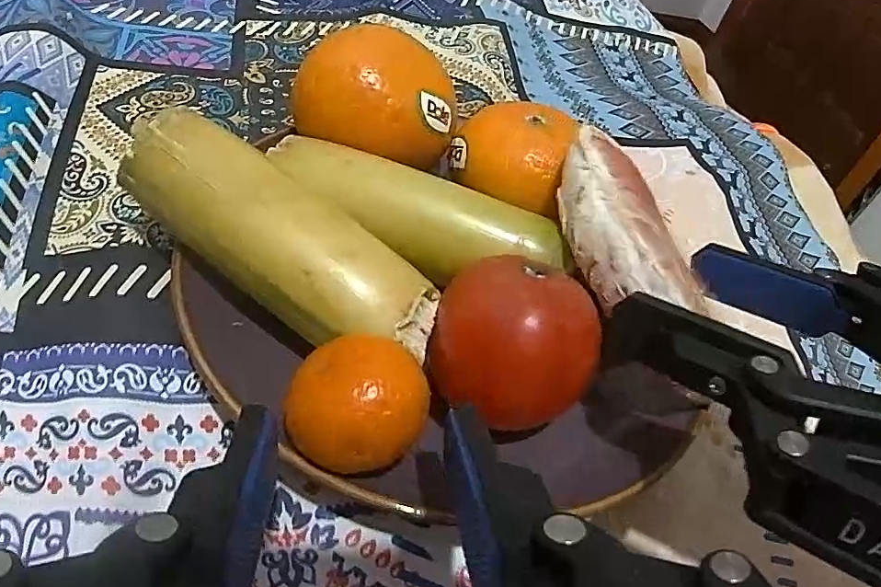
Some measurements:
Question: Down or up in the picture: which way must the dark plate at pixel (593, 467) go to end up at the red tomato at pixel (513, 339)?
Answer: up

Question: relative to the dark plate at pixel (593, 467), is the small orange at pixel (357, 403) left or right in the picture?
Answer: left

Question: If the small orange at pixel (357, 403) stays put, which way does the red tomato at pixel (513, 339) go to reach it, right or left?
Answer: left

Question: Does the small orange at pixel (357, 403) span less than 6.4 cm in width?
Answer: Yes

